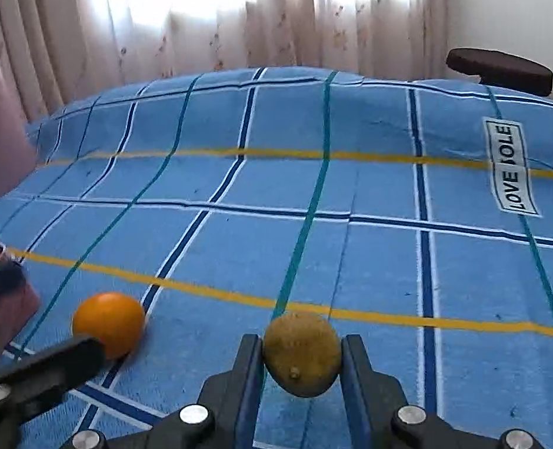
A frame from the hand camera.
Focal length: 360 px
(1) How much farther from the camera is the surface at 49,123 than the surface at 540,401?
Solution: 34.7 cm
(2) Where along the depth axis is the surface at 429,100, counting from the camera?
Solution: 27.5 cm
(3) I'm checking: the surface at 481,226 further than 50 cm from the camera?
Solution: No
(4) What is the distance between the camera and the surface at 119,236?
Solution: 25.4 cm
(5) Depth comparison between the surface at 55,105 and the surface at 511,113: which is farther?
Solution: The surface at 55,105
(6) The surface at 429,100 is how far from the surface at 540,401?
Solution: 24.6 cm
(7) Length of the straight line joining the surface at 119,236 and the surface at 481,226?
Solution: 25.7 cm
